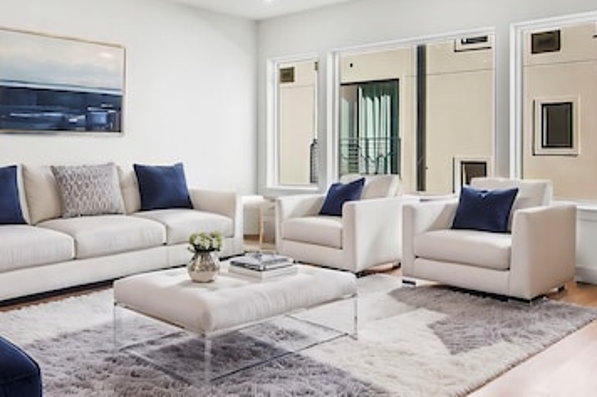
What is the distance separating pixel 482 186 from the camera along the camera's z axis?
16.6ft

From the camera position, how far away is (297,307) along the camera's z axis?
3175 mm

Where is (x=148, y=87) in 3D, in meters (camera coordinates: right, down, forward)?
(-1.59, -1.17, 6.24)

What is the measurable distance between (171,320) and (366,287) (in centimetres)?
214

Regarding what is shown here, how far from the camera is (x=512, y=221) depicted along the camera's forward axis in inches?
171

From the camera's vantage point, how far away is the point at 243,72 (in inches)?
289

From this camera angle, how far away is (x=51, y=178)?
16.5 feet

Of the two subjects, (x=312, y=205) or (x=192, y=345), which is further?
(x=312, y=205)

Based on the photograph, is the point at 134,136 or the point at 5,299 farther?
the point at 134,136

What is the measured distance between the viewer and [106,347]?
3275mm

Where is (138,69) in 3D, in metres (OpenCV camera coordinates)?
(-1.67, -1.35, 6.12)

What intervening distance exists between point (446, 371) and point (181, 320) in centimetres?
129

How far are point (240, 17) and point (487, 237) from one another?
4.24m

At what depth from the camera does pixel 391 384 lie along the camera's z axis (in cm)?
286

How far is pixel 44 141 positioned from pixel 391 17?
12.0ft

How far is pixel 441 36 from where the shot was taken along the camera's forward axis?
229 inches

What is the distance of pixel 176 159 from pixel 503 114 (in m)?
3.38

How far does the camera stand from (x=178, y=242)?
5.13m

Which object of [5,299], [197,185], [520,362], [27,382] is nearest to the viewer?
[27,382]

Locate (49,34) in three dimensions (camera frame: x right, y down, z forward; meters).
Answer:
(-2.30, -1.51, 5.35)

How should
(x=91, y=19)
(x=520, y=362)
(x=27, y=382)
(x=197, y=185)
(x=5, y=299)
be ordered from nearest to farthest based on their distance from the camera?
1. (x=27, y=382)
2. (x=520, y=362)
3. (x=5, y=299)
4. (x=91, y=19)
5. (x=197, y=185)

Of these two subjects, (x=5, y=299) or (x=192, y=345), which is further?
(x=5, y=299)

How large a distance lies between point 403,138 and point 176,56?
267 cm
